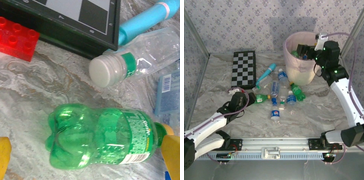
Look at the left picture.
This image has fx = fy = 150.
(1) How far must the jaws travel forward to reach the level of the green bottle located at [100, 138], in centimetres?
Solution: 3.7
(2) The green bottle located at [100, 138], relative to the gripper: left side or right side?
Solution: right
